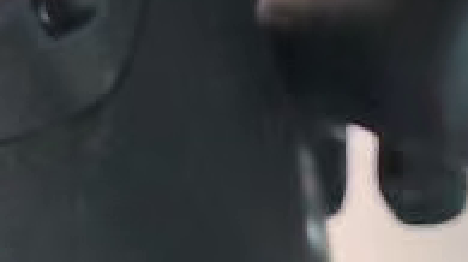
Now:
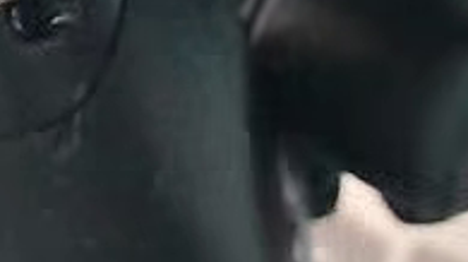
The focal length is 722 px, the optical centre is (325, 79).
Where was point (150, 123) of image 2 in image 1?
on the gripper
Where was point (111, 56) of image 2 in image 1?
on the gripper
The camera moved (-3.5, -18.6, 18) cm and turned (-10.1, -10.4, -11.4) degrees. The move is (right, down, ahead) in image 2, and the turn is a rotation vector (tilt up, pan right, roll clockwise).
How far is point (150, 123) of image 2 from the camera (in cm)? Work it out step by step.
In image 1: it moves with the camera, so can't triangulate
Depth by eye ≈ 6.6 cm
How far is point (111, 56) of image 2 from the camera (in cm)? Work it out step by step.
In image 1: it moves with the camera, so can't triangulate
Depth by eye ≈ 6.2 cm
